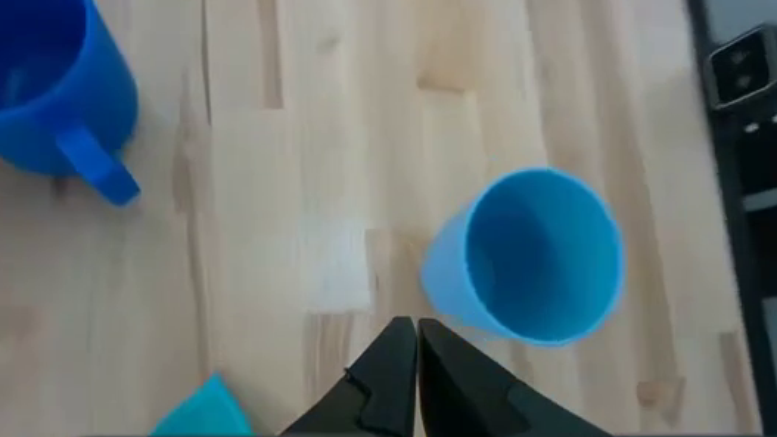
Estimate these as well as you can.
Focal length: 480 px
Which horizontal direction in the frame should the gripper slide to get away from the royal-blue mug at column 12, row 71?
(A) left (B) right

B

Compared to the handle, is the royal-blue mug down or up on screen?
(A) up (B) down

A

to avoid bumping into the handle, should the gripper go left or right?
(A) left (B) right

B

